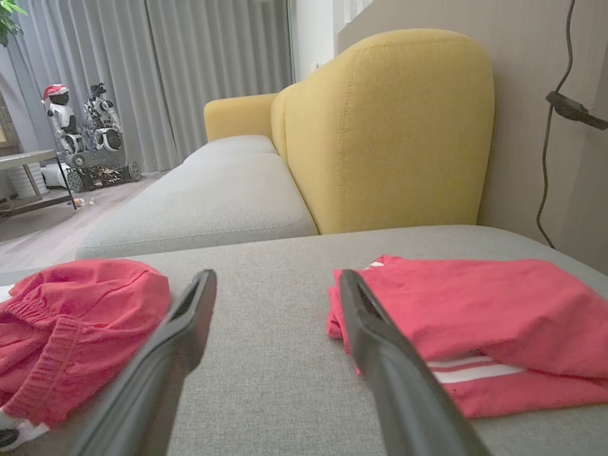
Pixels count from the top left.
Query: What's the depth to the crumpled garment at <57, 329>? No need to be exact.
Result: It's about 20 cm away.
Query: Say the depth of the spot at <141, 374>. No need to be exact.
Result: The depth is 7 cm.
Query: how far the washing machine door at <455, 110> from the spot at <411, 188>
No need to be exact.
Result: I can't tell, because I don't see any washing machine door.
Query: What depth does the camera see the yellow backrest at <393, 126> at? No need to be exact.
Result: The depth is 58 cm.
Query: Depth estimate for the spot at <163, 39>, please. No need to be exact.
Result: Roughly 321 cm from the viewpoint.
